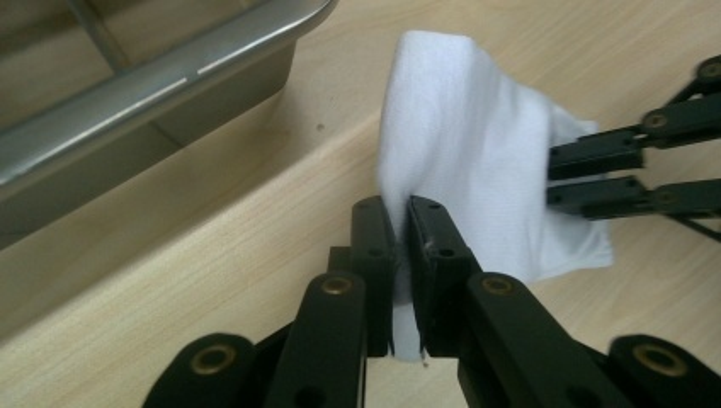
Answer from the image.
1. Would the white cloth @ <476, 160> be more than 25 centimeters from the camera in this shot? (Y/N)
N
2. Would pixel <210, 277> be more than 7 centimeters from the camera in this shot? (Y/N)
Y
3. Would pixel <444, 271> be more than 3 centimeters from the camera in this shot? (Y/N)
Y
